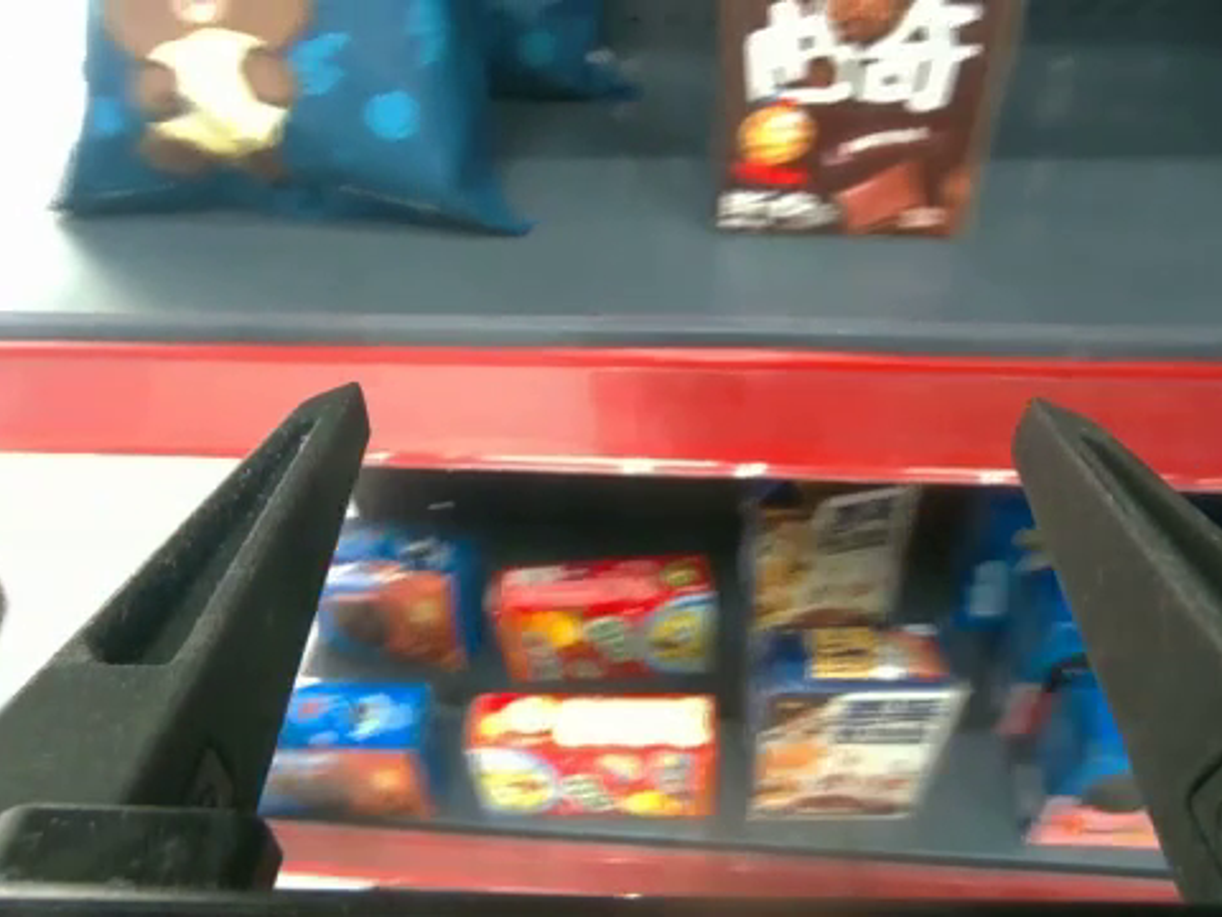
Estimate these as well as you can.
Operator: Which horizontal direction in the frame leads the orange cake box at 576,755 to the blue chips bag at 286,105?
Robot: Left
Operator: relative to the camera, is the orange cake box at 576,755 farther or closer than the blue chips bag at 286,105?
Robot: Farther
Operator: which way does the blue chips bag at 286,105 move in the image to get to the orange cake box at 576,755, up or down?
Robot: Down
